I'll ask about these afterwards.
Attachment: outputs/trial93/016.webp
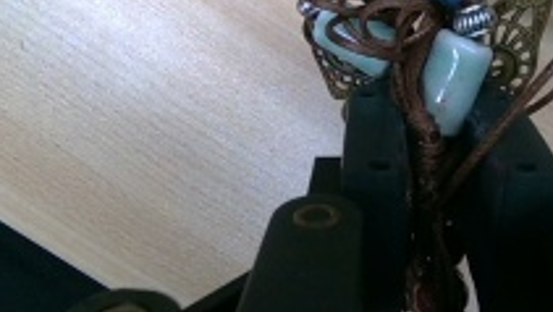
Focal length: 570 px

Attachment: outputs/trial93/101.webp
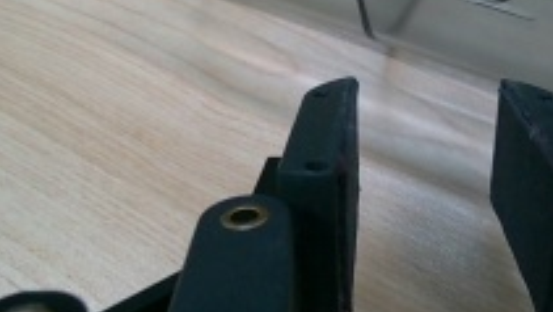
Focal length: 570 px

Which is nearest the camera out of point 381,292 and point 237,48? Point 381,292.
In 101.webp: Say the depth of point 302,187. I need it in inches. 2.9 in.
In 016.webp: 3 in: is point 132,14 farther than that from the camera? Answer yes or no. Yes.
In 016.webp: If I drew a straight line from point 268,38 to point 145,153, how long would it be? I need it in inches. 2.0 in.
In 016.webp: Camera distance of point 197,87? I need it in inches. 6.7 in.
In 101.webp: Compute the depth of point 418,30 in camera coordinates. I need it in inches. 5.2 in.
